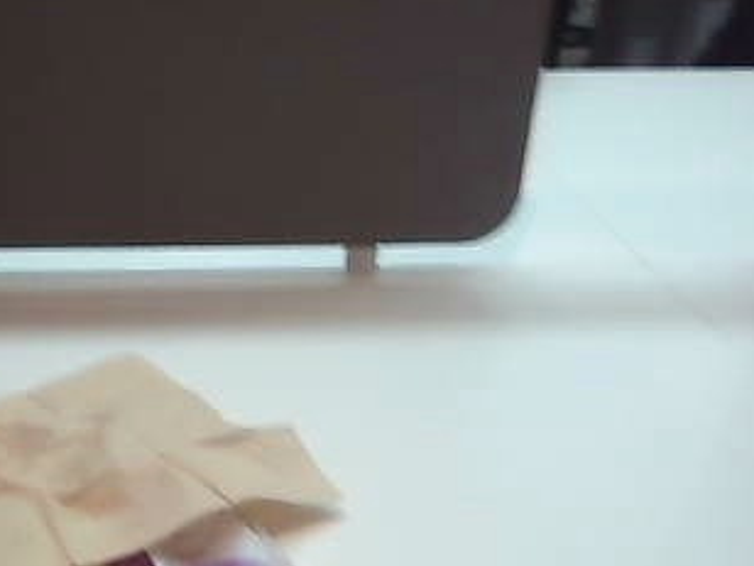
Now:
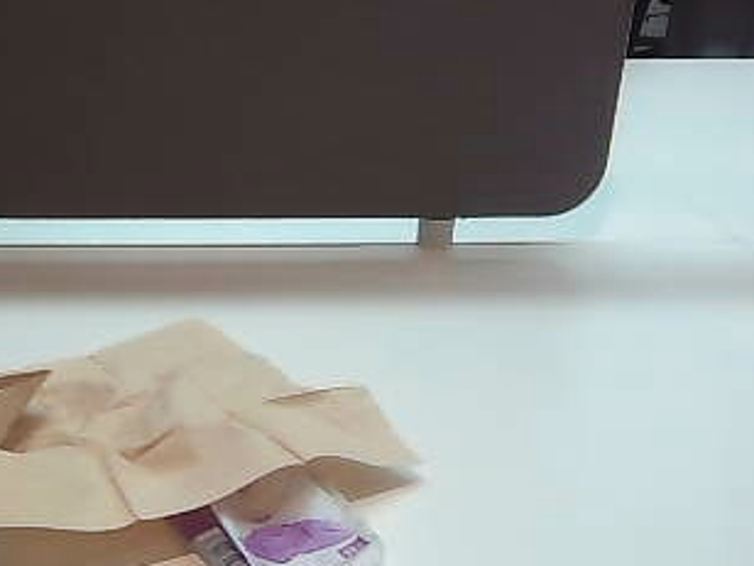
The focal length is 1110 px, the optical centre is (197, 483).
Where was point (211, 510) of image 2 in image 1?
[145, 553]
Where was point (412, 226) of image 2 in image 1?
[338, 252]
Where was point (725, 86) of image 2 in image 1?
[641, 98]
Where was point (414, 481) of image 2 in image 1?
[337, 515]
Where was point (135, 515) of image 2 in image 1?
[73, 562]
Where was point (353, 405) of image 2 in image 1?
[279, 445]
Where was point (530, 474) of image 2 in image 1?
[445, 506]
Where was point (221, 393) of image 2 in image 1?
[154, 435]
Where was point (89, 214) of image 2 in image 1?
[25, 244]
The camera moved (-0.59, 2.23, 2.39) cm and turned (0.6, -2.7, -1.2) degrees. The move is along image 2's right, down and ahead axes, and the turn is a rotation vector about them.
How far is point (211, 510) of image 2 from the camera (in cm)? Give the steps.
Same point in image 1: (145, 553)
Lens distortion: small
Without the rotation = (145, 553) rotated by (-0.6, 2.7, 1.2) degrees = (196, 564)
Disparity in y = 564 − 510 = 54 px
Pixels from centre = 564 − 483 = 81 px
Depth = (focal length × move down − pixels from centre × move ahead) ÷ disparity = (1110 × 2.23 − 81 × 2.39) ÷ 54 = (2475.3 − 193.59) ÷ 54 = 2281.71 ÷ 54 = 42.3 cm
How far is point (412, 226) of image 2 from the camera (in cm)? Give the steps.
Same point in image 1: (338, 252)
Lens distortion: small
Without the rotation = (338, 252) rotated by (-0.6, 2.7, 1.2) degrees = (396, 266)
Disparity in y = 266 − 226 = 40 px
Pixels from centre = 266 − 483 = -217 px
Depth = (focal length × move down − pixels from centre × move ahead) ÷ disparity = (1110 × 2.23 − (-217) × 2.39) ÷ 40 = (2475.3 − (-518.63)) ÷ 40 = 2993.93 ÷ 40 = 74.8 cm
